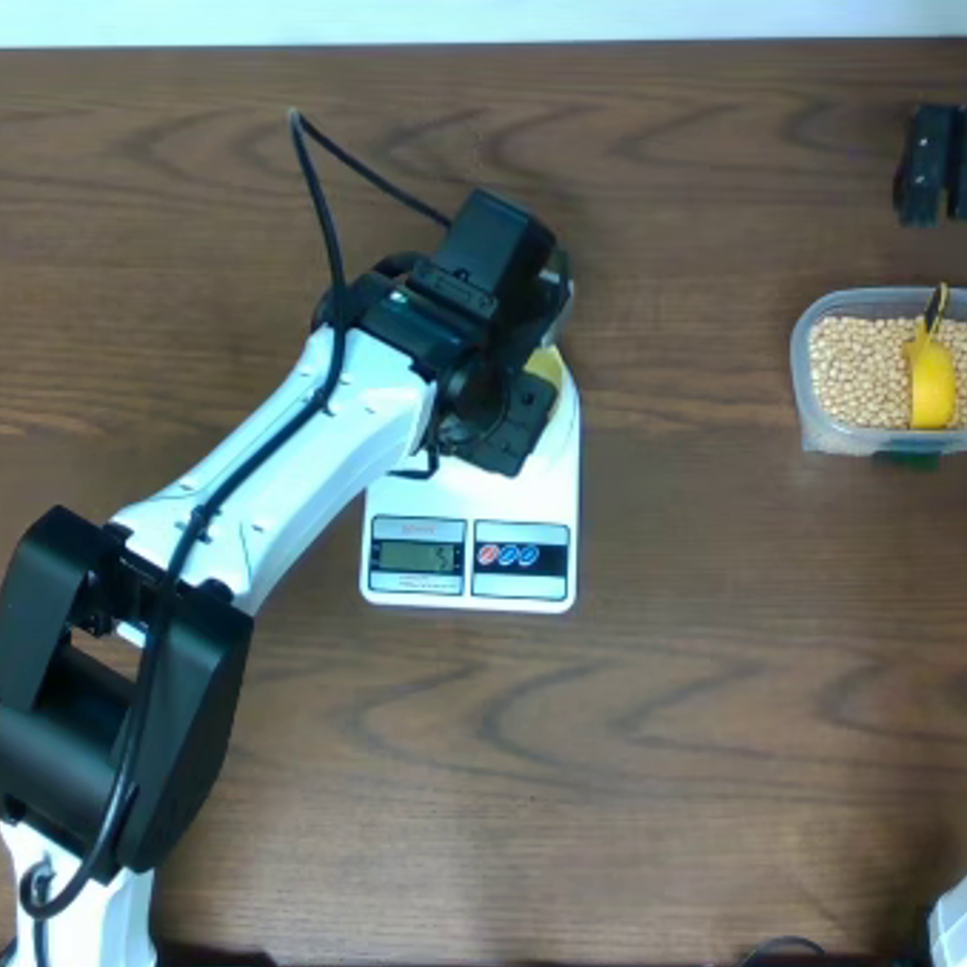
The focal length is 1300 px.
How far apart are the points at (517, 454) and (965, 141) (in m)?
0.308
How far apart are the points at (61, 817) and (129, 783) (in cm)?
3.4
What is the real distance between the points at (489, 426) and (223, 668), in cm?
34.2
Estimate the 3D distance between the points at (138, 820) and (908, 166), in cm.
57.5
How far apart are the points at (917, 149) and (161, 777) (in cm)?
56.8
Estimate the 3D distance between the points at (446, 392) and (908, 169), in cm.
33.2
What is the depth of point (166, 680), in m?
0.471
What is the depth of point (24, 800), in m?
0.509
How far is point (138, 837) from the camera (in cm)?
48.9
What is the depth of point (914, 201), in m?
0.764
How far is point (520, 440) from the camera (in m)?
0.789
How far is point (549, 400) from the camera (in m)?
0.786
